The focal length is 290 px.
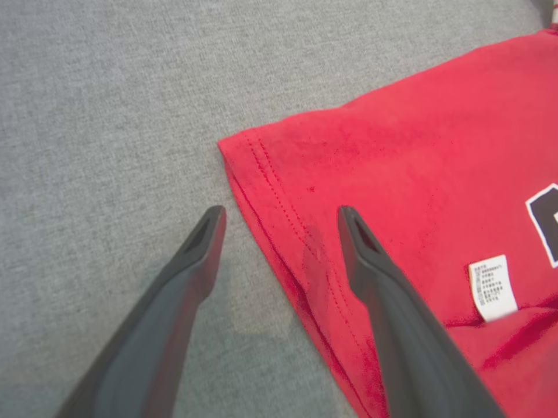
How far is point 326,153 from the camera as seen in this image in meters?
0.141

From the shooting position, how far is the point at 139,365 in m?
0.057

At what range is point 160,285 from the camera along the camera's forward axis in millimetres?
72

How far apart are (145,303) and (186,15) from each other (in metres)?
0.148

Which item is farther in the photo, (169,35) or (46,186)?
(169,35)

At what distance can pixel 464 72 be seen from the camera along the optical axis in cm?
17.5

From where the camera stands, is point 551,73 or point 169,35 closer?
point 169,35

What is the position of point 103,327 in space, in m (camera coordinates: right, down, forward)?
(-0.071, 0.048, 0.111)

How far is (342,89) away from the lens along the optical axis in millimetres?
154

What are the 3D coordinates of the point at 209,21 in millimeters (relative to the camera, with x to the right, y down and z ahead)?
(-37, -101, 146)

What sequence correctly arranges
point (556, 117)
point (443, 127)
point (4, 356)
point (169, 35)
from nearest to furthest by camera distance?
point (4, 356), point (169, 35), point (443, 127), point (556, 117)

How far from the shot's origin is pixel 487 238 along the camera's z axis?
15.9cm

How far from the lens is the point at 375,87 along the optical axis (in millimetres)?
159

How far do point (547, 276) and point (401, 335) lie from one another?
16.3 cm

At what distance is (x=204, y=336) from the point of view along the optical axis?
119mm

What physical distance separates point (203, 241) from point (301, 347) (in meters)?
0.074

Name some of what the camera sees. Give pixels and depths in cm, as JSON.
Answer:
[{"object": "garment", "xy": [425, 162], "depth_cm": 15.7}]

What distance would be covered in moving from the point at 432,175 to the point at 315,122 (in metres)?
0.073
